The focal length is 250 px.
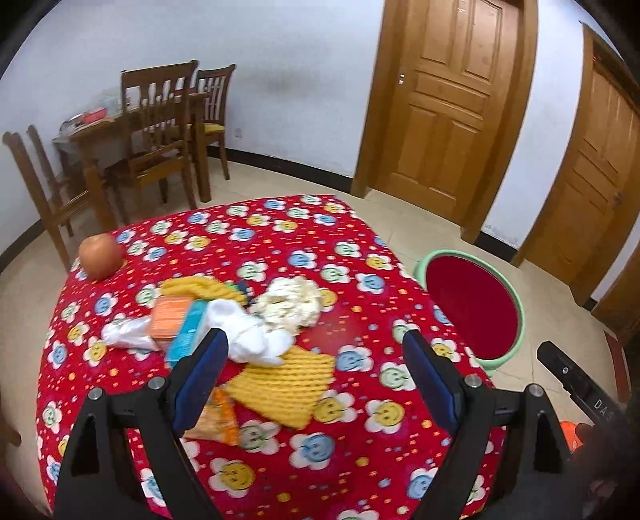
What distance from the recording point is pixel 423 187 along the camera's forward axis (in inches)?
66.10

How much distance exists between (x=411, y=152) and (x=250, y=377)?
1.824 metres

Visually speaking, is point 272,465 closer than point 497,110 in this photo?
Yes

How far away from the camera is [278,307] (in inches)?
9.00

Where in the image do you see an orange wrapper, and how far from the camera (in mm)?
(218,420), 154 mm

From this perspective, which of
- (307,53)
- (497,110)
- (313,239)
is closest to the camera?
(313,239)

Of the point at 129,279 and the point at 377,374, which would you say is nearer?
the point at 377,374

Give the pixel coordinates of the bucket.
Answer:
[472,308]

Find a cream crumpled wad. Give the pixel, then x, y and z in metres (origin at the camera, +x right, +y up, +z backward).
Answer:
[290, 302], at (-0.026, -0.035, -0.231)

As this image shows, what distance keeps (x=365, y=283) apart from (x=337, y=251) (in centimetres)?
7.3

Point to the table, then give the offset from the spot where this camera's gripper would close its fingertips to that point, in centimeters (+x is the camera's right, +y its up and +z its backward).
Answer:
(280, 236), offset (-5.8, 8.0, -25.0)

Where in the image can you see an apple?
[100, 256]

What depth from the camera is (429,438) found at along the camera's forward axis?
173 mm

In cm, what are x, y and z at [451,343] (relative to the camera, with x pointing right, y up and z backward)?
(16.4, -9.6, -25.8)

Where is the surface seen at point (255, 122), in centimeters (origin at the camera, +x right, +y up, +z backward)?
(-52.0, 119.5, -177.0)

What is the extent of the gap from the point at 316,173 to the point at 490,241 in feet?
4.592

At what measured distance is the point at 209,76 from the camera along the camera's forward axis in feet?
4.230

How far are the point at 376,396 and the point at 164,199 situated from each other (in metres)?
1.802

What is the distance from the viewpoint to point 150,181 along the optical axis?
953mm

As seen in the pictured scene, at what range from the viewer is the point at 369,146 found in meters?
1.497

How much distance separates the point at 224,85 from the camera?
127.5cm

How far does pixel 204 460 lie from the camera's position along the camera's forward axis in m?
0.141
